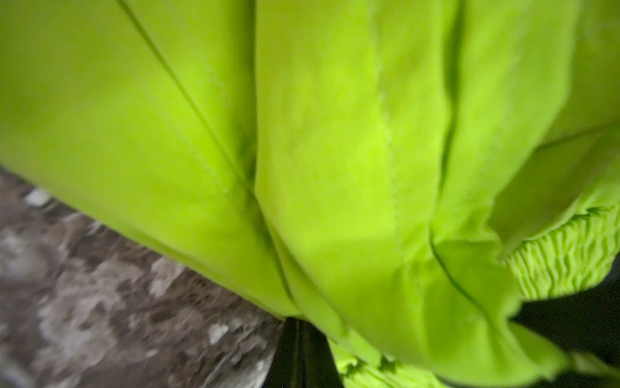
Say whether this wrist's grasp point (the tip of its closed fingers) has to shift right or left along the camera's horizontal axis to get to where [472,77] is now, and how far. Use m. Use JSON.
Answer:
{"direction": "right", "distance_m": 0.039}

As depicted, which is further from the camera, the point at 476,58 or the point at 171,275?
the point at 171,275

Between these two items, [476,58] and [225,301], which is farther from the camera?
[225,301]

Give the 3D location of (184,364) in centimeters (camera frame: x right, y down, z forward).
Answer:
(-4.4, 5.9, 7.9)

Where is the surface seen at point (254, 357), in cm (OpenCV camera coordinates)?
(-2.1, 6.4, 9.0)

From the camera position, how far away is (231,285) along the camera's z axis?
76 millimetres

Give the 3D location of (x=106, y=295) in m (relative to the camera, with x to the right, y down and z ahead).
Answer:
(-0.062, 0.030, 0.068)

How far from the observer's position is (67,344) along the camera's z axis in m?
0.066

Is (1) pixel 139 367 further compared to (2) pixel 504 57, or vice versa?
(1) pixel 139 367

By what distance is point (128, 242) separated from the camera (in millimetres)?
68

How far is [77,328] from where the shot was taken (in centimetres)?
6.6

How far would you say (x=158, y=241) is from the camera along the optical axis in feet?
0.229

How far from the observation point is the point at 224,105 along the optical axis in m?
0.062

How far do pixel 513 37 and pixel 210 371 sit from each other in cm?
13.3

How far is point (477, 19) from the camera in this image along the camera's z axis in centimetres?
4.7

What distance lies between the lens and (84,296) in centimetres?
6.5

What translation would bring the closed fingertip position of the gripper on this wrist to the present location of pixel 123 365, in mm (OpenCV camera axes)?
(-60, 3, -23)

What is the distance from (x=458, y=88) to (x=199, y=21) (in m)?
0.065

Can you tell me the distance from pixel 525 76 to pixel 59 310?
13.8 cm

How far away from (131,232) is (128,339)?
34mm

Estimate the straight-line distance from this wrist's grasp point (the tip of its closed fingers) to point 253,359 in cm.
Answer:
2.6

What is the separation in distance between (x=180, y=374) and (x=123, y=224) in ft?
0.183

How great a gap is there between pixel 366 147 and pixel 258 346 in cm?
8.6

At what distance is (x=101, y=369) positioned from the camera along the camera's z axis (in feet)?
0.229
